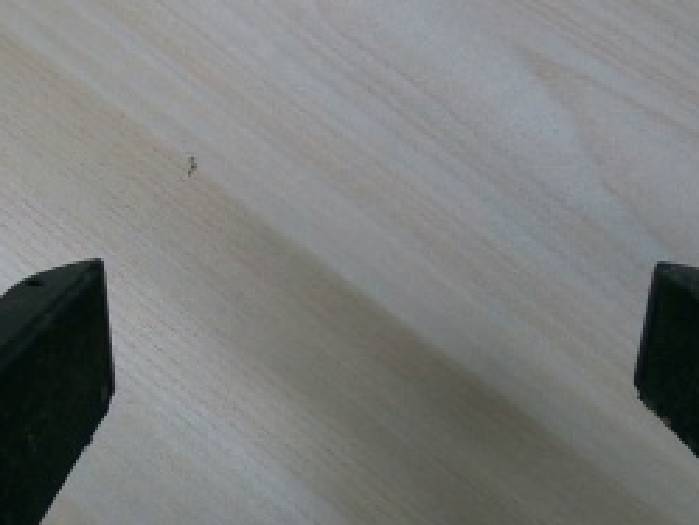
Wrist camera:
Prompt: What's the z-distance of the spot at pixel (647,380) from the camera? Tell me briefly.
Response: Roughly 9.7 centimeters.

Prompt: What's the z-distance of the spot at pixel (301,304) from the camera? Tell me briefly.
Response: Roughly 14.3 centimeters.

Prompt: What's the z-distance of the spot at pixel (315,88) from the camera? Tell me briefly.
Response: Roughly 14.9 centimeters.

